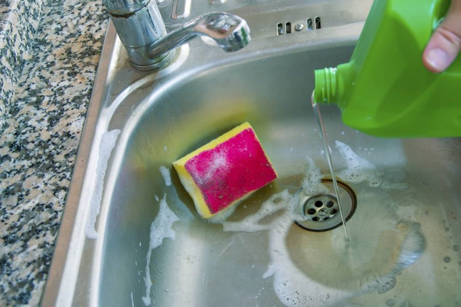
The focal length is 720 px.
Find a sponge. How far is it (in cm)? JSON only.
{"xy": [225, 170], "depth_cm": 83.8}
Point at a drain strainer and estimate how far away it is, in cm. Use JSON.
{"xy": [327, 207], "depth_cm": 85.3}
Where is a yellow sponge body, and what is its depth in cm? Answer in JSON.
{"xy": [190, 179], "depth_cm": 82.5}
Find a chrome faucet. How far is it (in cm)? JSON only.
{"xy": [149, 20], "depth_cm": 77.3}
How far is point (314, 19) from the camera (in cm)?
84.4
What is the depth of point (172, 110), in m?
0.830
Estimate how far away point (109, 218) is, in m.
0.708
